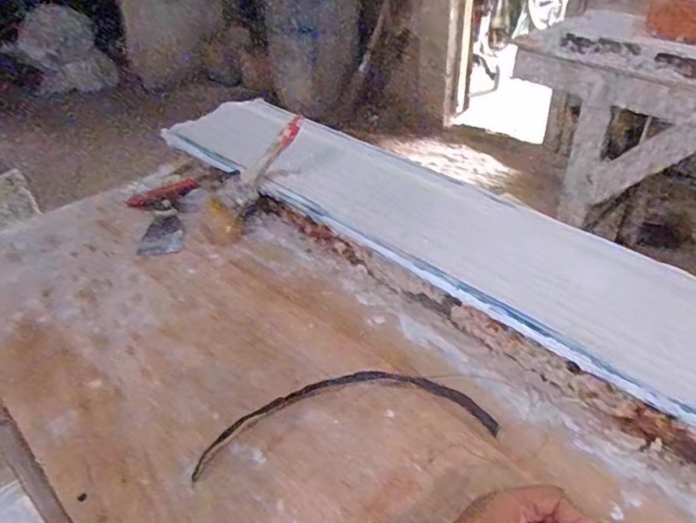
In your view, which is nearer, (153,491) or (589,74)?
(153,491)

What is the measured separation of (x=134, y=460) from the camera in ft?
1.574

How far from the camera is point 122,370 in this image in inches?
21.95

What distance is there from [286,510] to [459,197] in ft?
1.358

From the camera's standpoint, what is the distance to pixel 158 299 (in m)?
0.638

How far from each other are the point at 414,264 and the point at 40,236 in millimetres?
530

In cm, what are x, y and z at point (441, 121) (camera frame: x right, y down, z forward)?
(46.5, -70.0, 280.0)

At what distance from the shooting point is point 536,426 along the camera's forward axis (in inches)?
19.94

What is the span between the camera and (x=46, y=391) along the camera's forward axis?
0.545m

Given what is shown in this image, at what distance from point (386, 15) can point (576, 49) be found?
1.580m

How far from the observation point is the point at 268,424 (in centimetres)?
50.6

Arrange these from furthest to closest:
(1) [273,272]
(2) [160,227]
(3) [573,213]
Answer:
(3) [573,213]
(2) [160,227]
(1) [273,272]

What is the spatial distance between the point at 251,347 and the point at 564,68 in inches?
43.43

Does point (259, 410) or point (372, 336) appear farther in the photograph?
point (372, 336)

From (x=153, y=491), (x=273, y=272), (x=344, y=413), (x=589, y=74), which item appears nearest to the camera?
(x=153, y=491)

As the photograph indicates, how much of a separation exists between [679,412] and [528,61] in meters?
1.172

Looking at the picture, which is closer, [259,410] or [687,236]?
[259,410]

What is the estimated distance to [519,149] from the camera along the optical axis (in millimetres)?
2532

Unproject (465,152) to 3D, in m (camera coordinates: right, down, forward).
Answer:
(0.552, -0.514, 2.641)

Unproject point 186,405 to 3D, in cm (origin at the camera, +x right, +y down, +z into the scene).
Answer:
(-15.3, 13.6, 52.1)

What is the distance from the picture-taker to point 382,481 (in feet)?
1.513

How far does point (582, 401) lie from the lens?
521 millimetres

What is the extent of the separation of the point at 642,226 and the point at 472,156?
0.820 metres
